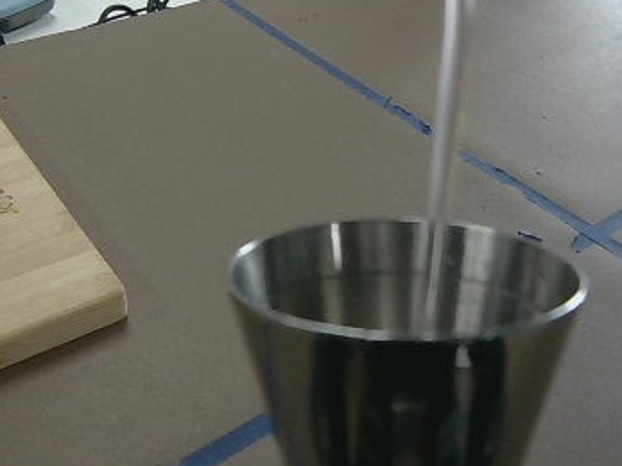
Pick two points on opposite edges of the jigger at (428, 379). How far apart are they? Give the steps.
Actual size ≈ 4.5 cm
Endpoints: (260, 379), (551, 379)
Apparent size = 551 − 260 = 291 px
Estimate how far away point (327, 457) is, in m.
0.123
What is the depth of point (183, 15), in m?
0.694
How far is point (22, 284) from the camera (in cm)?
37.9
